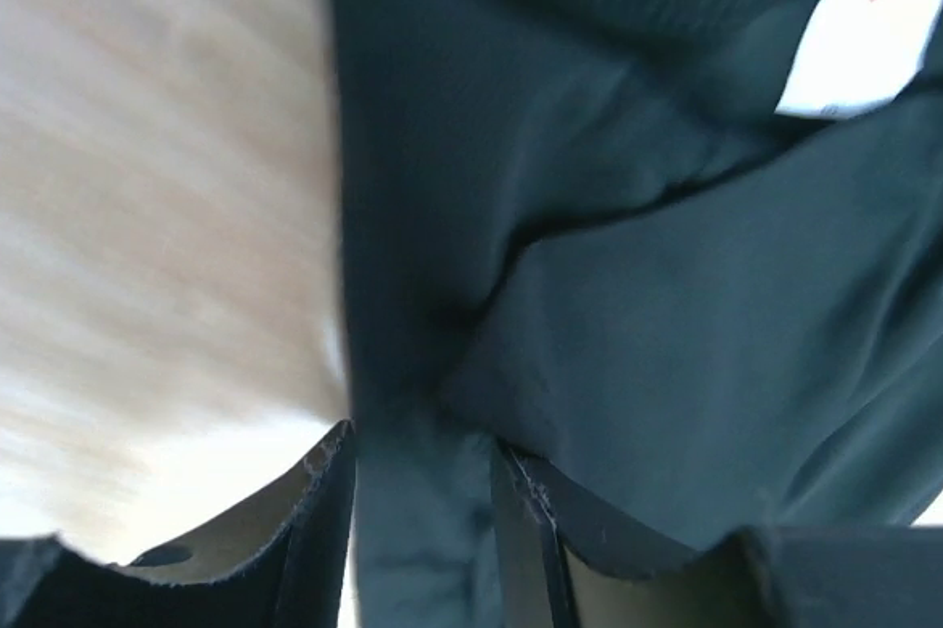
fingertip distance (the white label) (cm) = 13.0
